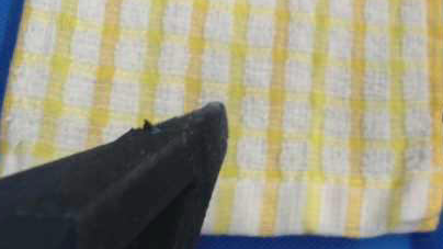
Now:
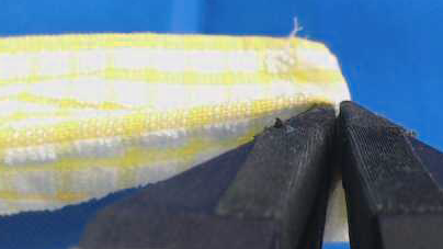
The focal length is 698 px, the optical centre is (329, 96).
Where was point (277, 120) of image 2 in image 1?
moved
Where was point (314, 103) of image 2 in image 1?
moved
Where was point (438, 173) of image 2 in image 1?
on the gripper
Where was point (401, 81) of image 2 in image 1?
out of view
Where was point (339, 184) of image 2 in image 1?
on the gripper
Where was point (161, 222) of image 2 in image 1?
on the gripper
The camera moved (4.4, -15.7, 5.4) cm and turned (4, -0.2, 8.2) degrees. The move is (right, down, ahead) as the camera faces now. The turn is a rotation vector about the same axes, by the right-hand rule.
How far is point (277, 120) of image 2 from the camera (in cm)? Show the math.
In image 1: it moved, so can't triangulate
Depth by eye: about 14.5 cm
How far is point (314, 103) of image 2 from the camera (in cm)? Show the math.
In image 1: it moved, so can't triangulate
Depth by eye: about 15.3 cm
